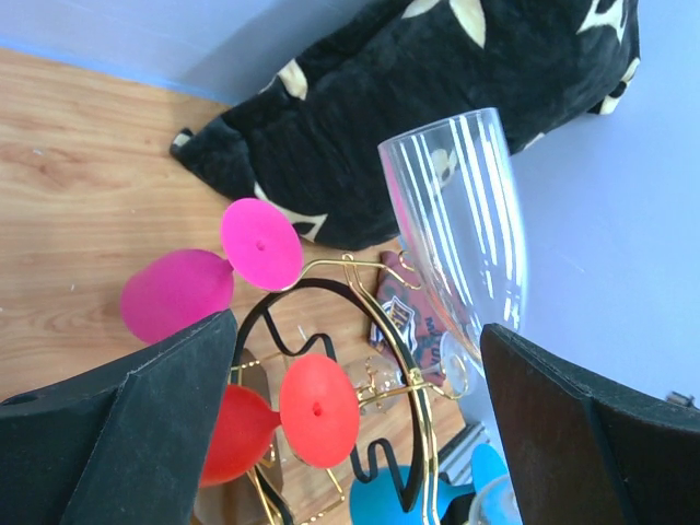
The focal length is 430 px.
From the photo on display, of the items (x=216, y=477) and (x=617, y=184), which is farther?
(x=617, y=184)

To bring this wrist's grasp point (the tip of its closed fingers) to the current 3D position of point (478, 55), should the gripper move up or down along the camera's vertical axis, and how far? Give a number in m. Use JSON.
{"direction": "up", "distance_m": 0.270}

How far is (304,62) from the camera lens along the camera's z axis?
0.56 metres

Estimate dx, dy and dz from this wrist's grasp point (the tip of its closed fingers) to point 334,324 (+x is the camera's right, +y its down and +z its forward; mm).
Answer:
(-38, 81, 588)

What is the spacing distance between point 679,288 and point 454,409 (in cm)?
48.5

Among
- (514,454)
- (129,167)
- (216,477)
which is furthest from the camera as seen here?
(129,167)

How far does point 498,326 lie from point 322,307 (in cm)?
61.2

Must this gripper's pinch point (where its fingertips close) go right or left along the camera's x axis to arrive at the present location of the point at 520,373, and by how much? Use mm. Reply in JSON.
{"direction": "right", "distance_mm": 41}

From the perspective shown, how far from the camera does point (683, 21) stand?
0.69m

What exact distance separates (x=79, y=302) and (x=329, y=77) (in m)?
0.40

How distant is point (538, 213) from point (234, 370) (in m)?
0.66

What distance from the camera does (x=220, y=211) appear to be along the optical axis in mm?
639

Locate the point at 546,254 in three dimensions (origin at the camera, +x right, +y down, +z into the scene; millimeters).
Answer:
(384, -25, 861)

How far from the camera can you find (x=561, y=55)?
0.51 meters

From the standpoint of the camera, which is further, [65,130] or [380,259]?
[380,259]

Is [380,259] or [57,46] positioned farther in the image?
[380,259]

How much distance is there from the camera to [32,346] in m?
0.41

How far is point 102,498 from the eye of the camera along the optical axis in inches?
2.87

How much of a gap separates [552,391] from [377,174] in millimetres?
516

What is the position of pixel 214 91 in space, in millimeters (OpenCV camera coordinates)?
(-235, -290, 702)

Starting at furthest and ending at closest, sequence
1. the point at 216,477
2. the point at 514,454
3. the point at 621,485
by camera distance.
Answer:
the point at 216,477, the point at 514,454, the point at 621,485

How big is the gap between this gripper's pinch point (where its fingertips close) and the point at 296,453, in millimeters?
153

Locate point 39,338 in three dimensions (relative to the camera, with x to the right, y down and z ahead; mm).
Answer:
(-312, 71, 415)

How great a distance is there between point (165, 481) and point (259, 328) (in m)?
0.53

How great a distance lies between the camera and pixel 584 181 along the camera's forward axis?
80.4 cm

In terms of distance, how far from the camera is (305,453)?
266 mm

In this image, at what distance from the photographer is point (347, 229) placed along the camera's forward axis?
0.65m
